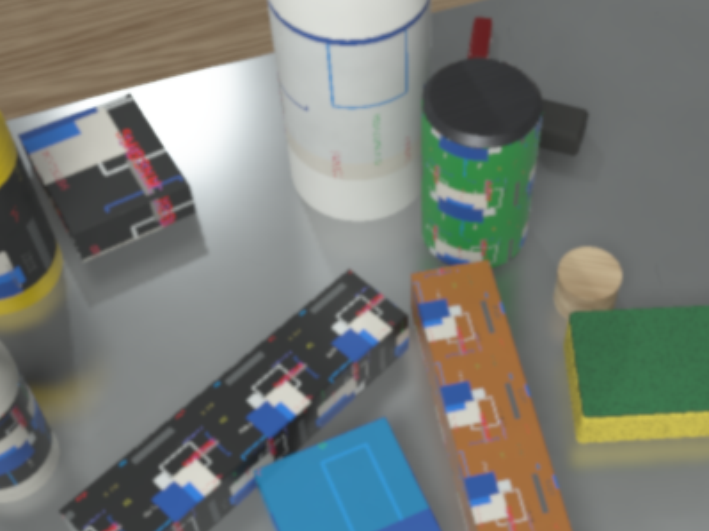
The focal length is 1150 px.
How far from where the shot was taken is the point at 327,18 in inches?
23.16

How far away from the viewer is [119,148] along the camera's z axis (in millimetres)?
729

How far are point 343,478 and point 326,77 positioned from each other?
0.694 feet

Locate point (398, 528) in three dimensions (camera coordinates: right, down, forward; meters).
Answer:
(0.022, 0.131, 0.580)

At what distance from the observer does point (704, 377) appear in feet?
2.00

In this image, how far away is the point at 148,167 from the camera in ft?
2.36

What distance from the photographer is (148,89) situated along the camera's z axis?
0.80 metres

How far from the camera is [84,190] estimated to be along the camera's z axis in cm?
71.1

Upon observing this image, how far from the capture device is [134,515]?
580 millimetres

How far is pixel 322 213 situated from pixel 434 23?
0.610 ft

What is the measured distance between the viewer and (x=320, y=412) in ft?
2.07

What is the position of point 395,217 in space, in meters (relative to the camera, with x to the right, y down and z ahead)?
(0.026, -0.030, 0.726)

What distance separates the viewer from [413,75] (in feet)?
2.10

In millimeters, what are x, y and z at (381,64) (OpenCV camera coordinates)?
(14, -107, 617)
